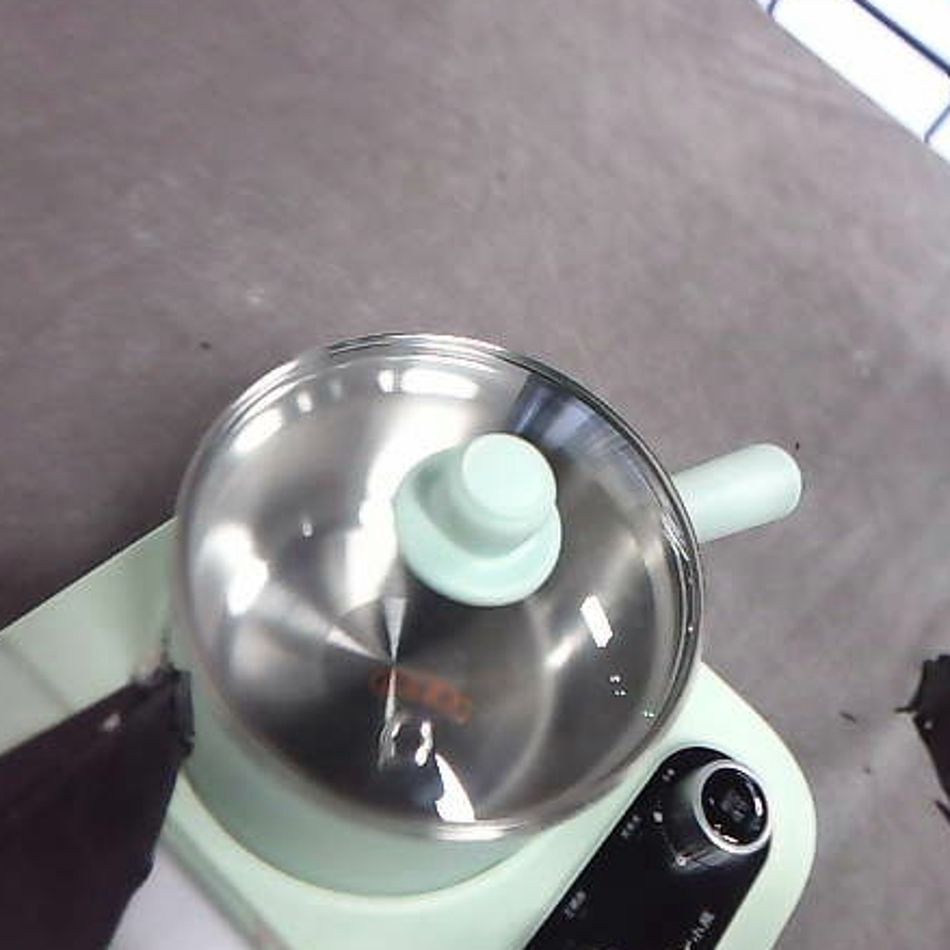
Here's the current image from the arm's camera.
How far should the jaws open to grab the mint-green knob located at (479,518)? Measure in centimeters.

4.3 centimeters

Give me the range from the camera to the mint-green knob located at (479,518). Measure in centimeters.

25.7 centimeters

